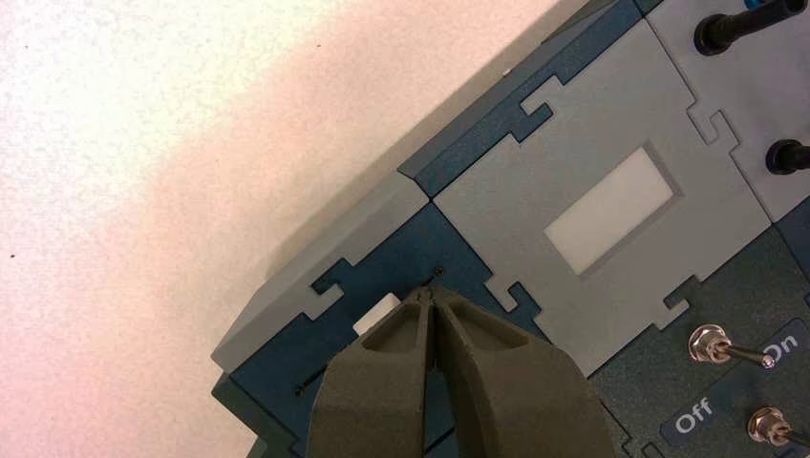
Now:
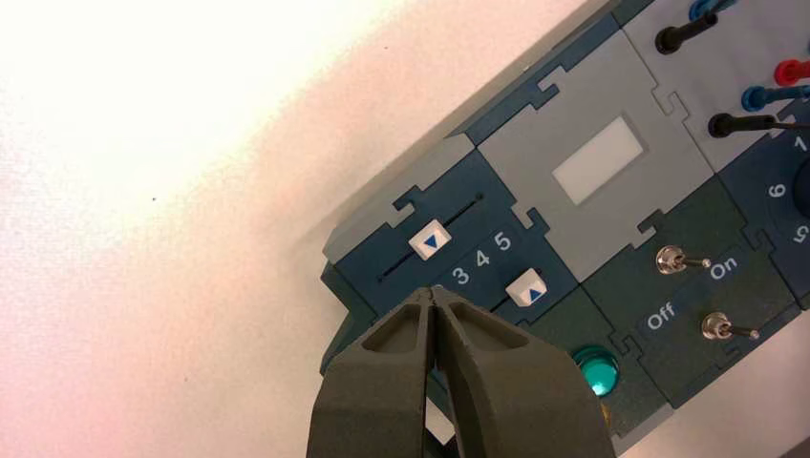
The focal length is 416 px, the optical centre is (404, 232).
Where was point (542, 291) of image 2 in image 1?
hidden
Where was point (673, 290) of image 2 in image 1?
[711, 382]
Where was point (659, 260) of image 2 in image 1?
[693, 344]
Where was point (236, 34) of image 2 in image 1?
[108, 30]
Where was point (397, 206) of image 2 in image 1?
[318, 289]
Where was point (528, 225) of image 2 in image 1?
[510, 307]
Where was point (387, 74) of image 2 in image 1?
[321, 82]
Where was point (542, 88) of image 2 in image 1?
[527, 110]
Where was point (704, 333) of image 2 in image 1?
[751, 435]
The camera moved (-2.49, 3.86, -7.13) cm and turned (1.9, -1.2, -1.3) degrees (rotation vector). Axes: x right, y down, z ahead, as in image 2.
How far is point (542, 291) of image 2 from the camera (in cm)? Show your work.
Match in image 1: hidden, so can't triangulate
Estimated depth ≈ 21.9 cm
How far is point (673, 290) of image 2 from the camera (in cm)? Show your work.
Match in image 1: (711, 382)
Lens distortion: small
Without the rotation = (711, 382) rotated by (-1.9, 1.2, 1.3) degrees = (725, 408)
Parallax in y = 408 − 290 = 118 px
Pixels from centre = 408 − 232 = 176 px
Depth = (focal length × move down − pixels from centre × move ahead) ÷ parallax = (416 × 3.86 − 176 × (-7.13)) ÷ 118 = (1605.76 − (-1254.88)) ÷ 118 = 2860.64 ÷ 118 = 24.2 cm
